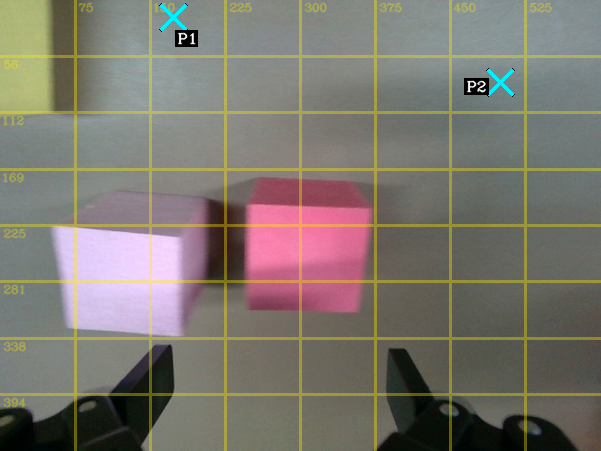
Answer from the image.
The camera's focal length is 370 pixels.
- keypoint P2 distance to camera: 0.214 m
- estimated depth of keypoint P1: 0.195 m
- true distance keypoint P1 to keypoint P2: 0.191 m
